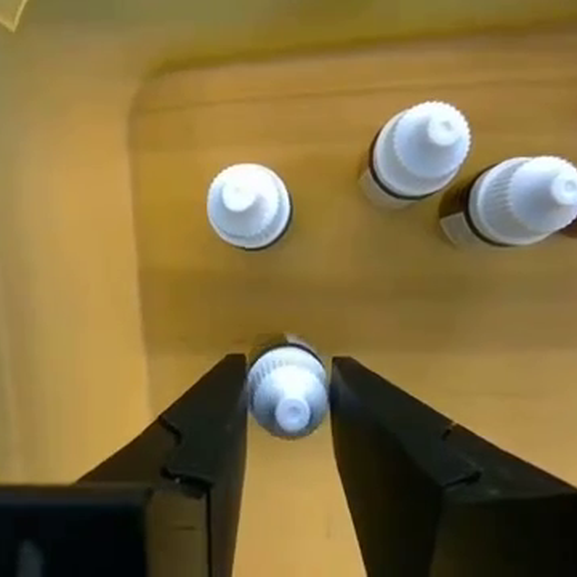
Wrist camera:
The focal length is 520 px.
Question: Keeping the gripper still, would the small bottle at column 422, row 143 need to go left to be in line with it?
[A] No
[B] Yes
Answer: [B] Yes

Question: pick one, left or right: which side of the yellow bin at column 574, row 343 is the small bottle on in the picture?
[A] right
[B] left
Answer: [B] left

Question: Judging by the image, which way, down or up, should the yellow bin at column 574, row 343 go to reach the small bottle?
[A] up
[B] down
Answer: [A] up

